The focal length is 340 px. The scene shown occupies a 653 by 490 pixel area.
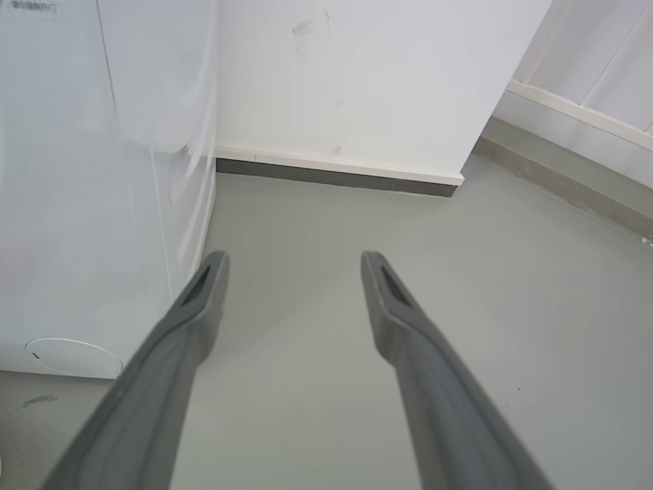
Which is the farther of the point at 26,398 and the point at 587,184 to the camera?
the point at 587,184

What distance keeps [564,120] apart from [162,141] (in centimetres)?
156.7

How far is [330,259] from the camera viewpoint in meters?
0.759

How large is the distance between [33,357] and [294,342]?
1.240 ft

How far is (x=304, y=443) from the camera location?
475 millimetres

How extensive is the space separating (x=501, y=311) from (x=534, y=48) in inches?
41.98

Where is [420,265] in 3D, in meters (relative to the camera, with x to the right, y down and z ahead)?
(0.217, 0.046, 0.809)

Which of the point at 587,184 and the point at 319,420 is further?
the point at 587,184

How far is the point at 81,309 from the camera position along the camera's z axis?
1.053 feet

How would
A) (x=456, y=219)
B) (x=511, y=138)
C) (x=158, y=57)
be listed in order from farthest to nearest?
(x=511, y=138), (x=456, y=219), (x=158, y=57)

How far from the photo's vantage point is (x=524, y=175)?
1.281 m

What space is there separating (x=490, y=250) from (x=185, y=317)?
942mm

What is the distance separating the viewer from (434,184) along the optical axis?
1.010 meters

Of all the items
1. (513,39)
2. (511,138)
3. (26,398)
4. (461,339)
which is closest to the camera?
(26,398)

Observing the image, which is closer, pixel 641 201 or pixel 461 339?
pixel 461 339

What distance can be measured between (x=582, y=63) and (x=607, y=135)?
29.0cm

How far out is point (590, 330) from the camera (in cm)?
77.1

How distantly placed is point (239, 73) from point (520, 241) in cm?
85.1

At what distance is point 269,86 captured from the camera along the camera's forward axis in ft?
2.589

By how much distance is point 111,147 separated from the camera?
0.205 metres

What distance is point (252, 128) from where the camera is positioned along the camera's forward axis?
0.857 meters

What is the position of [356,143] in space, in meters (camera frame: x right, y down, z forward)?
(0.078, -0.272, 0.905)

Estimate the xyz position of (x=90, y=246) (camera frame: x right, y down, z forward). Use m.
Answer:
(-0.198, 0.001, 0.262)
